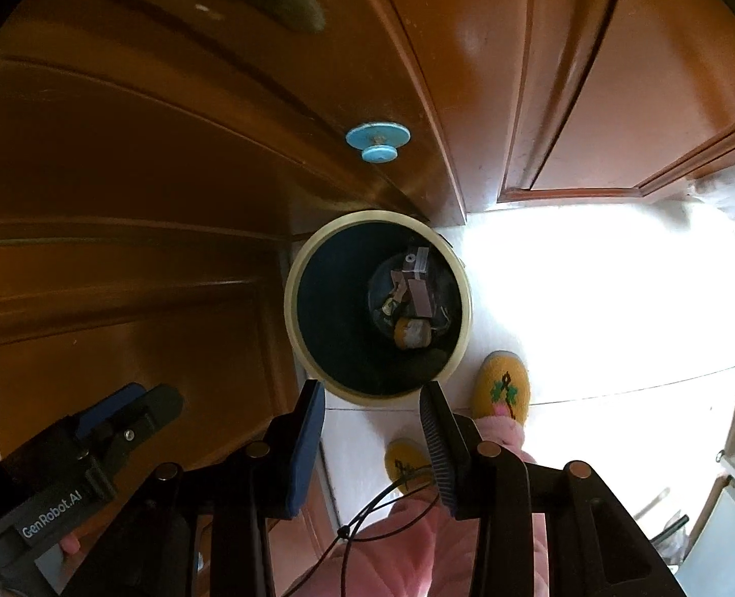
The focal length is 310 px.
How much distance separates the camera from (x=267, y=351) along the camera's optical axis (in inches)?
22.89

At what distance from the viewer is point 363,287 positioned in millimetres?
536

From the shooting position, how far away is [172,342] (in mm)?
384

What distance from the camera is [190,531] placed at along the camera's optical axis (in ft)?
0.186

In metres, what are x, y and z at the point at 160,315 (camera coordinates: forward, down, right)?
(0.367, 0.020, -0.284)

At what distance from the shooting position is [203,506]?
6.2 centimetres

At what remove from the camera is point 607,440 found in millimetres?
451

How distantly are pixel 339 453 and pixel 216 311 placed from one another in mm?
457

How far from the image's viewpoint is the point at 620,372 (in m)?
0.446

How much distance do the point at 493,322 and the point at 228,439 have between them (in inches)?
19.53

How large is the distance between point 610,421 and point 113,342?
0.828 metres

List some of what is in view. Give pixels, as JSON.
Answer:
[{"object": "box", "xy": [416, 291]}]

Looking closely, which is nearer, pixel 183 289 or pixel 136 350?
pixel 136 350

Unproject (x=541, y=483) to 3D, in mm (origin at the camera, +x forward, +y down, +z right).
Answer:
(71, 53, 51)

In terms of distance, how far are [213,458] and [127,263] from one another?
0.313 metres

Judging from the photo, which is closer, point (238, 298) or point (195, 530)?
point (195, 530)

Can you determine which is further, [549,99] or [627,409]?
[627,409]

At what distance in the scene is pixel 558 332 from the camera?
1.583 ft
